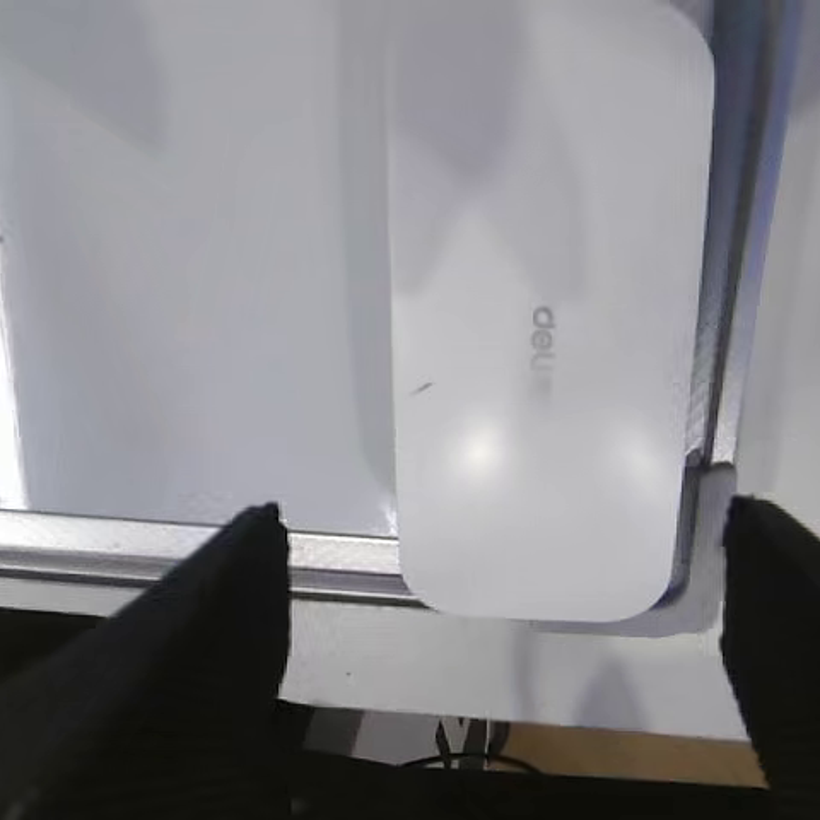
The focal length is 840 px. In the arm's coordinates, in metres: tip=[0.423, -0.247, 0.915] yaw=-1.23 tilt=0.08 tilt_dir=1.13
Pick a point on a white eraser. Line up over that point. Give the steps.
White eraser: at (538, 323)
Spot straight below the gripper: (511, 409)
Offset right in the image ≈ 0.005 m
Offset up in the image ≈ 0.017 m
Image right, in the arm's axes = (cos(yaw), sin(yaw)) = (cos(-1.23), sin(-1.23)) = (0.334, -0.942)
Image up, in the arm's axes = (-sin(yaw), cos(yaw)) = (0.942, 0.334)
Move = offset right × image right + offset up × image up = 0.005 × (0.334, -0.942) + 0.017 × (0.942, 0.334) = (0.018, 0.001) m
Target = tip + move = (0.423, -0.247) + (0.018, 0.001) = (0.441, -0.246) m
Length of the move = √(0.018² + 0.001²) = 0.018 m
Lined up already (within 0.02 m)? 0.018 < 0.02, so yes
